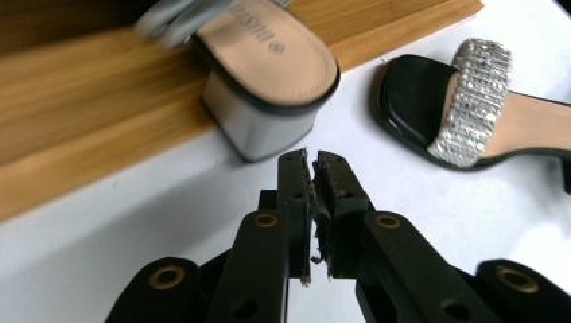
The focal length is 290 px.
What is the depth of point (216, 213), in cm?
15.4
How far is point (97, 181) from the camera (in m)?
0.141
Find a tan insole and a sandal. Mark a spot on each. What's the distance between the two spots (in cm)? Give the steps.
Tan insole: pixel (272, 54), depth ≈ 12.7 cm
Sandal: pixel (272, 81), depth ≈ 12.1 cm
Offset across the image ≈ 1.4 cm
Depth offset = 12.7 - 12.1 = 0.6 cm
Total distance = √(offset across the image² + depth offset²) = √(1.4² + 0.6²) = 1.5 cm
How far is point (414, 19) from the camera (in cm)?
25.2
